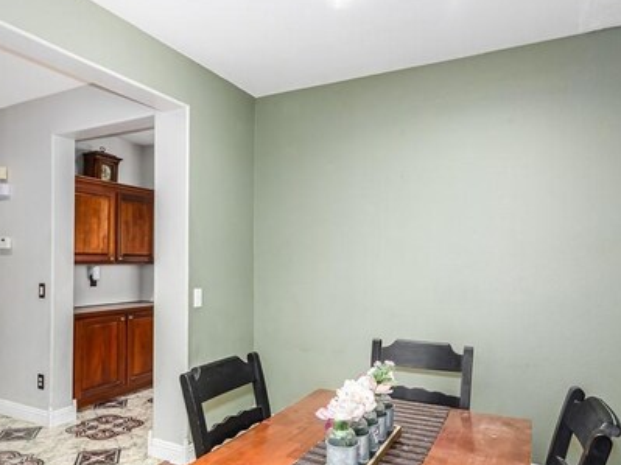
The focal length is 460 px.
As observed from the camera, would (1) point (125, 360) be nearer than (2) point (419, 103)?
No

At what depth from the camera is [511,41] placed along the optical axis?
3.04 metres

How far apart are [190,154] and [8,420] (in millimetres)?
2921

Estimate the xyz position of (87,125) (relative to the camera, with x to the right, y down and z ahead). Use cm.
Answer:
(-180, -86, 367)

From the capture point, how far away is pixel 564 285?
291cm

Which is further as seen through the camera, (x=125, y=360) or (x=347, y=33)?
(x=125, y=360)

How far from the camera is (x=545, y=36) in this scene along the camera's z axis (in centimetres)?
300

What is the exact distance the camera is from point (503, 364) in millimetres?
3003

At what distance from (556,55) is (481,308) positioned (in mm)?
1617

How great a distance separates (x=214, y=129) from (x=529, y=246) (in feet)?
7.48

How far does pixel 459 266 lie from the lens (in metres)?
3.17

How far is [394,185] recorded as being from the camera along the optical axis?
3392mm

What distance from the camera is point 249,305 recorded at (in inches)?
148

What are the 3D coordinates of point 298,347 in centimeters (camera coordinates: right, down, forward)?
(-11, 92, 362)

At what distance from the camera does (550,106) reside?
3.02 metres

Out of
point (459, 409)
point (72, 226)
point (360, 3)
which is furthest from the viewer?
point (72, 226)

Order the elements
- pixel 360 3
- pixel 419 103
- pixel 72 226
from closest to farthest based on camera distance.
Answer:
pixel 360 3 → pixel 419 103 → pixel 72 226

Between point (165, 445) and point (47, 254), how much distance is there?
1.94m

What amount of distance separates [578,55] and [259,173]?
2.28 m

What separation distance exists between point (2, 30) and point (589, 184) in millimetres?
3189

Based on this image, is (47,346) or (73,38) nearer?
(73,38)

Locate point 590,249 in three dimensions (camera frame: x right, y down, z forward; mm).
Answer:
(1632, 111, 2870)

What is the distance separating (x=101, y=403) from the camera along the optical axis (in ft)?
14.4
